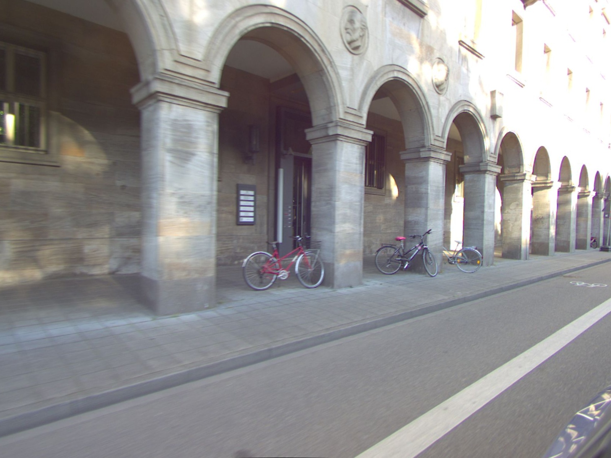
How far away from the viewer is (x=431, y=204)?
10.2 meters

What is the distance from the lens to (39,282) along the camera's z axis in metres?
6.69

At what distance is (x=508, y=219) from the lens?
51.3ft

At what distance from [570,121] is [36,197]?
72.2 feet

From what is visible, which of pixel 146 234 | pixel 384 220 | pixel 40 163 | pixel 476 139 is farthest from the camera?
pixel 384 220

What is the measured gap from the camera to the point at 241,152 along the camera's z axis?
10.1m

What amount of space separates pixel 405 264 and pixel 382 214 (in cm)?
496

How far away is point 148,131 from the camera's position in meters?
5.33

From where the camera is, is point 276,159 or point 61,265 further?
point 276,159

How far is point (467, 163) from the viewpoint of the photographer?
1297 centimetres

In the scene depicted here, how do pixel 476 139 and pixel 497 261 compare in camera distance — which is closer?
pixel 476 139

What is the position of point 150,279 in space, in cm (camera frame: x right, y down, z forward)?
(-223, 70, 533)

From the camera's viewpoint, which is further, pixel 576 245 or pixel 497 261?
pixel 576 245

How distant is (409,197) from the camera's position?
10546mm

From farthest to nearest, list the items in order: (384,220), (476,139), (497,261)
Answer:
(384,220) > (497,261) > (476,139)

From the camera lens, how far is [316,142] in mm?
7995

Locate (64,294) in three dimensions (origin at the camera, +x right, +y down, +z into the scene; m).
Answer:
(-3.89, 1.02, 5.91)

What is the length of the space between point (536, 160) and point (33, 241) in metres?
19.4

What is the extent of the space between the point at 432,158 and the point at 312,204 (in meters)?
4.07

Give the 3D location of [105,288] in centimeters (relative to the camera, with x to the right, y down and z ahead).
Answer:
(-348, 100, 642)

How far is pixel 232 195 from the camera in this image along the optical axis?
9.93 m

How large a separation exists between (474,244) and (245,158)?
22.1ft

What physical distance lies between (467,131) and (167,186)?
1074cm
